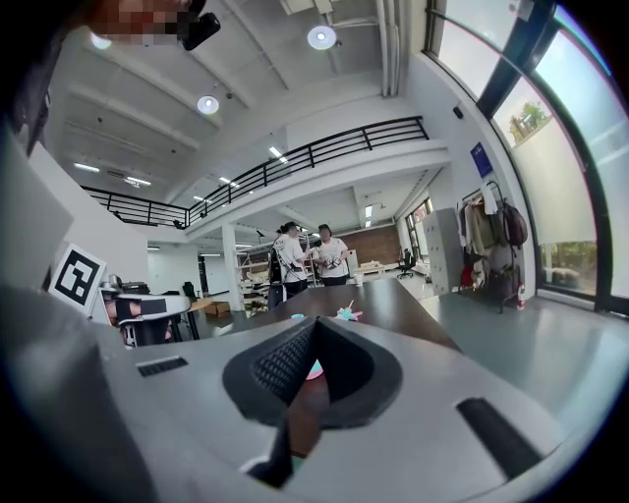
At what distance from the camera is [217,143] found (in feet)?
13.171

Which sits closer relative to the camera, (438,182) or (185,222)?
(438,182)

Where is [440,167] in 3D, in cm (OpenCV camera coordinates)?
(250.0, -157.5, 225.0)

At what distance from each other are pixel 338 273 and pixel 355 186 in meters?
1.857

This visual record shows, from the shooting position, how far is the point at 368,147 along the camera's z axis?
8.447 ft

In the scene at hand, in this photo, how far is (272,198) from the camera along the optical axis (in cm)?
308.1

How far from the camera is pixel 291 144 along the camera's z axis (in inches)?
129.93

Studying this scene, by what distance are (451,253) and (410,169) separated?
1.765 m

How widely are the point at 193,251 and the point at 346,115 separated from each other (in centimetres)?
765.0

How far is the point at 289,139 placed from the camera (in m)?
3.339

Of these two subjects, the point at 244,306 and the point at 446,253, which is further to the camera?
the point at 244,306

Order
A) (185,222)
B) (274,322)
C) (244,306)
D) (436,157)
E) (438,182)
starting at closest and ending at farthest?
(274,322), (436,157), (438,182), (244,306), (185,222)

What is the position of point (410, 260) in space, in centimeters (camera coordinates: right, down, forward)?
(327.7, 53.0, 466.0)

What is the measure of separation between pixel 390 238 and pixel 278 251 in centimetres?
523.1

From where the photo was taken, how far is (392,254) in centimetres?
569.9

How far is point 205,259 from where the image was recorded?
20.317ft

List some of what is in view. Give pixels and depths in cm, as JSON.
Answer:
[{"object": "toy", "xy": [347, 315], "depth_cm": 54.9}]

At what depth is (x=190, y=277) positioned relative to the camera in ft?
17.327
